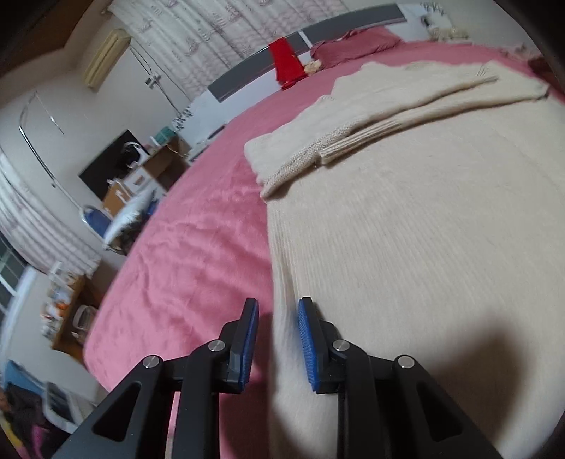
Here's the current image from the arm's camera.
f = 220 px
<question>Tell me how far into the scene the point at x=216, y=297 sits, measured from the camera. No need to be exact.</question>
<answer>16 cm.</answer>
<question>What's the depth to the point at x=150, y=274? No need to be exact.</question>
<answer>29 cm.</answer>
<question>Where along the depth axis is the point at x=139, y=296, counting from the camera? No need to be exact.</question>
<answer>26 cm.</answer>
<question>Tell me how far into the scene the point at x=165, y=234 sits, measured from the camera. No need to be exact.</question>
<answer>36 cm.</answer>
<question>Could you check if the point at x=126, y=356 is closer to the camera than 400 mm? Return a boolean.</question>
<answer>True</answer>
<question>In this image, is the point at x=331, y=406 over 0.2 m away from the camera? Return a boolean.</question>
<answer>False</answer>
